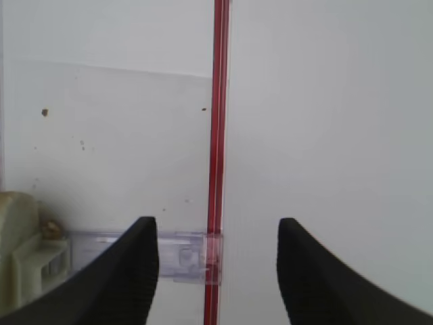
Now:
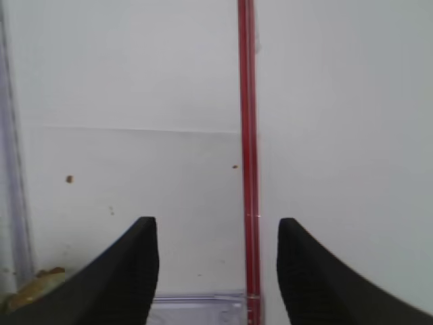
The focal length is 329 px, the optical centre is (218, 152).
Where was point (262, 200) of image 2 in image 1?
[226, 143]
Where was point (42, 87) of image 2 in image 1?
[25, 22]
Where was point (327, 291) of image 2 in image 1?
on the gripper
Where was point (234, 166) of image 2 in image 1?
[203, 109]
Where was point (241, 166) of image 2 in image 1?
[208, 110]
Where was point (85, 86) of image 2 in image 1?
[66, 23]
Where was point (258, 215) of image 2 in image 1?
[221, 157]
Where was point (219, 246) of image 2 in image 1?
[184, 185]
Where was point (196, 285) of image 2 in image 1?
[160, 222]
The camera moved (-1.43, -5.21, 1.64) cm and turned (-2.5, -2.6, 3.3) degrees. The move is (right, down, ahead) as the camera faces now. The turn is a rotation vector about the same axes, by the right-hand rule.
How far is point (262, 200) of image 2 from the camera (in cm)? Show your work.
Match in image 1: (226, 143)
Lens distortion: small
Corrected for the turn = (226, 143) rotated by (2.5, 2.6, -3.3) degrees = (240, 128)
Shift in y = 128 − 200 = -72 px
Pixels from centre = 128 − 152 = -24 px
Depth = (focal length × move down − pixels from centre × move ahead) ÷ shift = (329 × (-5.21) − (-24) × 1.64) ÷ (-72) = (-1714.09 − (-39.36)) ÷ (-72) = -1674.73 ÷ (-72) = 23.3 cm
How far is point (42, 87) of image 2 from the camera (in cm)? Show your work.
Match in image 1: (25, 22)
Lens distortion: small
Corrected for the turn = (25, 22) rotated by (2.5, 2.6, -3.3) degrees = (34, 20)
Shift in y = 20 − 87 = -67 px
Pixels from centre = 20 − 152 = -132 px
Depth = (focal length × move down − pixels from centre × move ahead) ÷ shift = (329 × (-5.21) − (-132) × 1.64) ÷ (-67) = (-1714.09 − (-216.48)) ÷ (-67) = -1497.61 ÷ (-67) = 22.4 cm
